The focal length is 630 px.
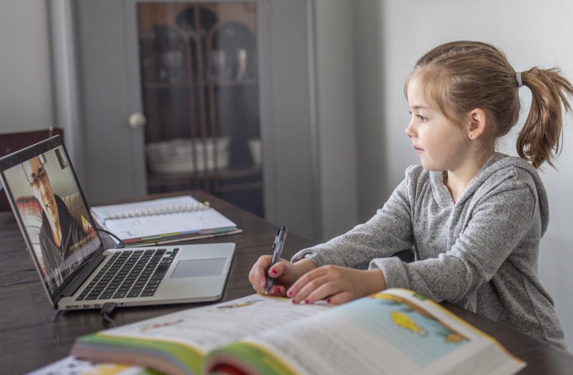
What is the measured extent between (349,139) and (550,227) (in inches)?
53.6

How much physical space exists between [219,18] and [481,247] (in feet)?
6.90

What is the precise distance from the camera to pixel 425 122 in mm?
1211

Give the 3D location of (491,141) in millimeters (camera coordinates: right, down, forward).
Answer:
(398, -90, 1215)

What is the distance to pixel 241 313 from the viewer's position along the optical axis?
81 centimetres

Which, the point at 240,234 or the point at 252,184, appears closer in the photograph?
the point at 240,234

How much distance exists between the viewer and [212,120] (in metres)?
2.90

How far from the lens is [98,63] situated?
8.76ft

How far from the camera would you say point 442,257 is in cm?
98

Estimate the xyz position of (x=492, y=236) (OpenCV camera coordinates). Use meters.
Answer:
(0.34, 0.08, 1.02)

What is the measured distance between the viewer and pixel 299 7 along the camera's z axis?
2938mm

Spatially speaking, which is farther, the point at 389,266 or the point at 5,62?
the point at 5,62

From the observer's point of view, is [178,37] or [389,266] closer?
[389,266]

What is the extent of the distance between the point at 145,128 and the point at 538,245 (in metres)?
2.01

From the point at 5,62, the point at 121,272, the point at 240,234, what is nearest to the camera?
the point at 121,272

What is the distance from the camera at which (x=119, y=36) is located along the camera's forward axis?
2684mm

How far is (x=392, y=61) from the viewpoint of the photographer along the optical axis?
2756mm

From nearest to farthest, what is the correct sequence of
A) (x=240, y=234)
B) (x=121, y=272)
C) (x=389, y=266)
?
(x=389, y=266) < (x=121, y=272) < (x=240, y=234)

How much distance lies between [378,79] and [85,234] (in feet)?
6.48

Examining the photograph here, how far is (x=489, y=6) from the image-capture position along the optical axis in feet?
6.91

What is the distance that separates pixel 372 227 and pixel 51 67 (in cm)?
193

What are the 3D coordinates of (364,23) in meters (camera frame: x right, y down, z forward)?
(0.37, -0.77, 2.96)

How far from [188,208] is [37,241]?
0.75 meters
